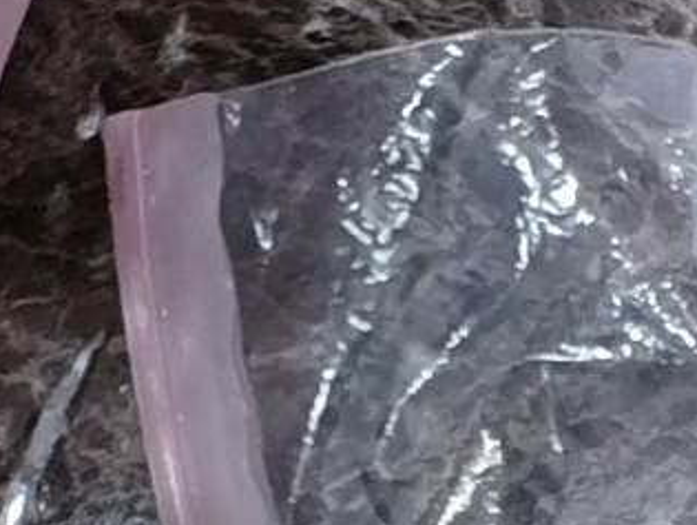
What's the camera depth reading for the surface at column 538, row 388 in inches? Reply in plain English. It's 4 in away.
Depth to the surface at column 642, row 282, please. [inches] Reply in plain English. Around 4 in.
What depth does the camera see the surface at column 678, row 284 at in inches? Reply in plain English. I'd say 4 in.
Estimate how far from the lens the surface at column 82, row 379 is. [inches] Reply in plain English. The surface at column 82, row 379 sits about 4 in away.
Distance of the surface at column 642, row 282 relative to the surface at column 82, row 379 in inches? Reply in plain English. Around 3 in.
